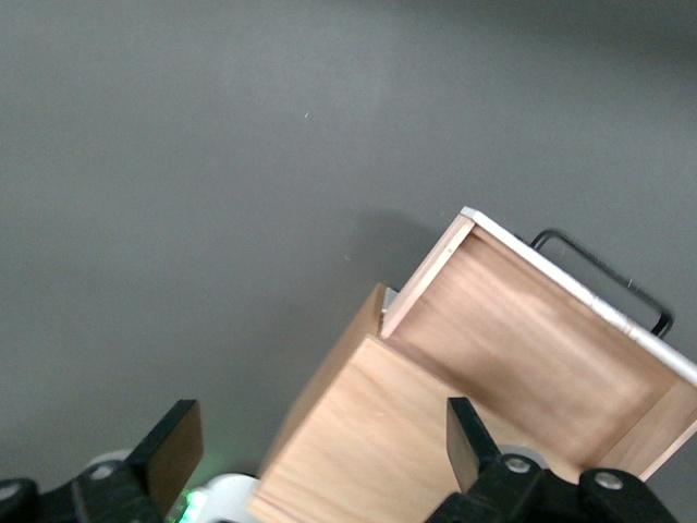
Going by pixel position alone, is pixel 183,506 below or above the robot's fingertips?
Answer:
In the photo, pixel 183,506 is below the robot's fingertips.
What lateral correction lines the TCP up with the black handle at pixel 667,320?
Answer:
About 33.5 centimetres right.
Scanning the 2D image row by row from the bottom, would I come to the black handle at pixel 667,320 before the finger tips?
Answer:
No.
